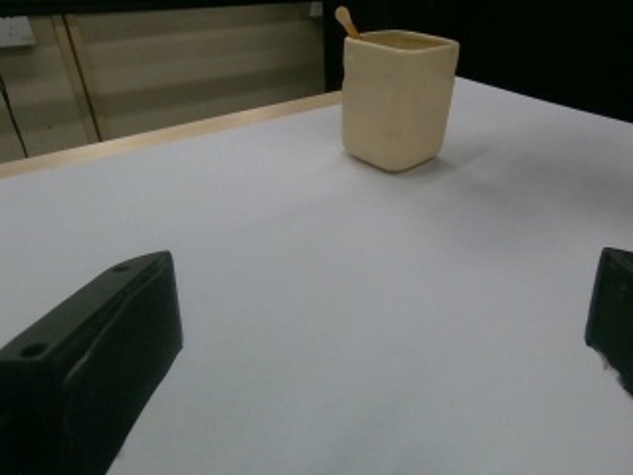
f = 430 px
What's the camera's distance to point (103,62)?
around 1.349 meters
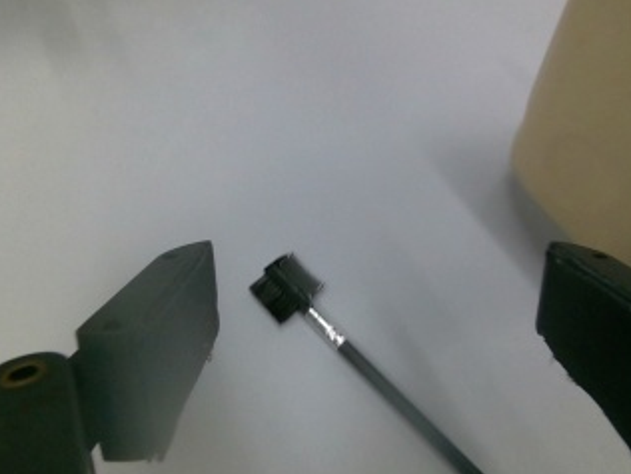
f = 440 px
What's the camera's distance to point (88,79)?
around 0.281 meters
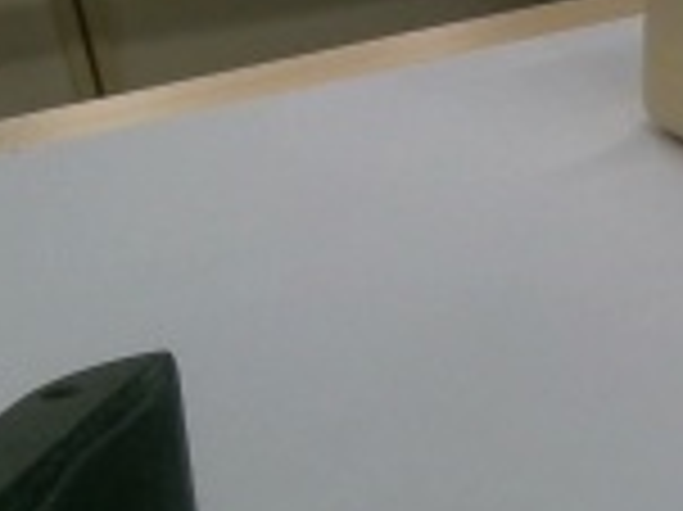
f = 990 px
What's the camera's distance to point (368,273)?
around 0.345 meters
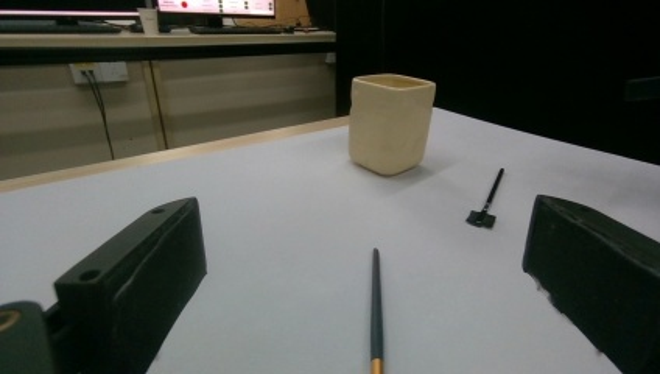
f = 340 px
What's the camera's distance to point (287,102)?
around 1.763 meters
